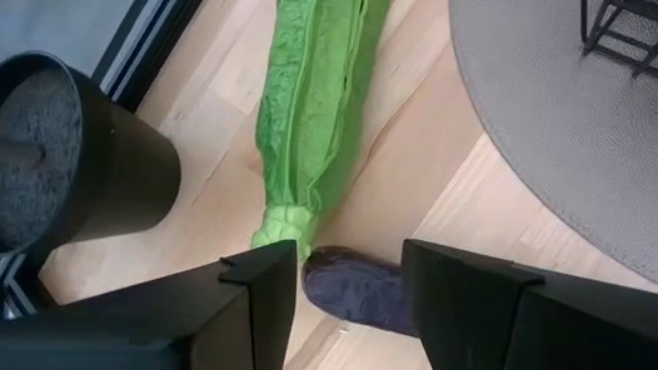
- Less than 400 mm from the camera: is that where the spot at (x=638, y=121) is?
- Yes
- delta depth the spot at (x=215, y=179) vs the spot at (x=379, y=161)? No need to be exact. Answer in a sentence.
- The spot at (x=215, y=179) is farther by 41 mm.
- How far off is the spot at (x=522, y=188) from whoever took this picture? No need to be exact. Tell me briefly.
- 225 mm from the camera.
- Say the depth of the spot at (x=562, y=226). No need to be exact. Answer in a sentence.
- I'd estimate 215 mm.
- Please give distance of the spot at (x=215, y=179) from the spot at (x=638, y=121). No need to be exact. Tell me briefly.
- ~259 mm
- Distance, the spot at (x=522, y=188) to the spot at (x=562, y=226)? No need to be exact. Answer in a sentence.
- They're about 28 mm apart.
